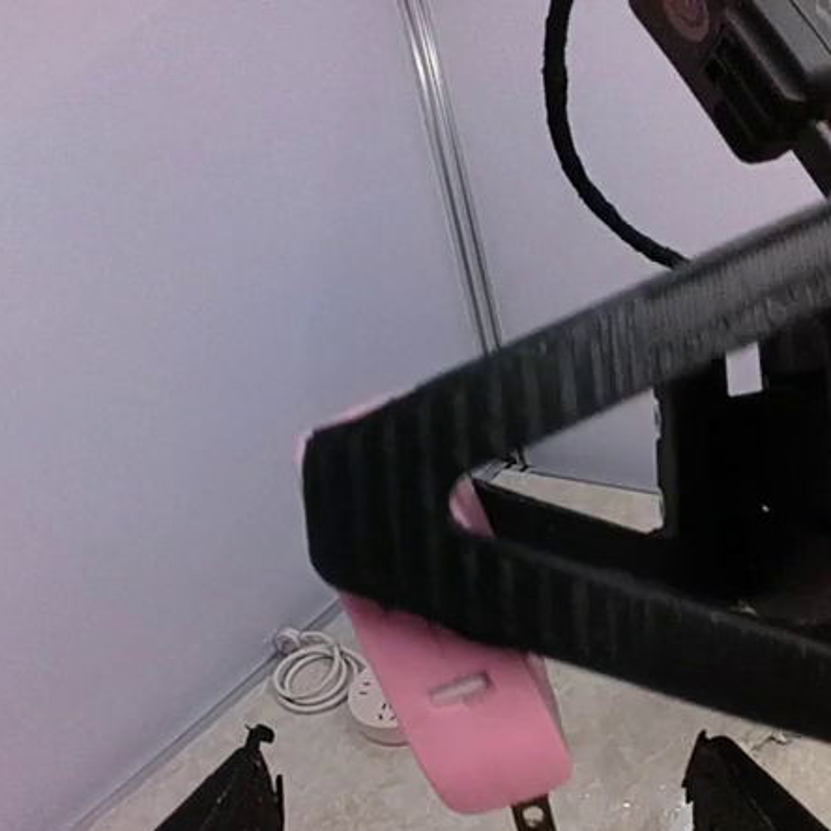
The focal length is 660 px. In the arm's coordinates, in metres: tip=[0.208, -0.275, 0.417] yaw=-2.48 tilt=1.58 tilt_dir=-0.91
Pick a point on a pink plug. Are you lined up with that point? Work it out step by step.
Pink plug: pixel (472, 700)
Going straight down, the gripper lands at: (481, 777)
Offset right in the picture: about 0.004 m
Offset up in the picture: about -0.007 m (as if seen from straight overhead; perspective puts the point's pixel above the landing spot)
Picture right, in the arm's axes = (cos(yaw), sin(yaw)) = (cos(-2.48), sin(-2.48)) = (-0.789, -0.614)
Picture up, in the arm's axes = (-sin(yaw), cos(yaw)) = (0.614, -0.789)
Move = offset right * picture right + offset up * picture up = 0.004 * (-0.789, -0.614) + (-0.007) * (0.614, -0.789) = (-0.007, 0.003) m
New position = tip + move = (0.208, -0.275) + (-0.007, 0.003) = (0.201, -0.272) m
Distance to move = sqrt((-0.007)^2 + 0.003^2) = 0.008 m
Lined up (within 0.02 m)? 0.008 < 0.02, so yes
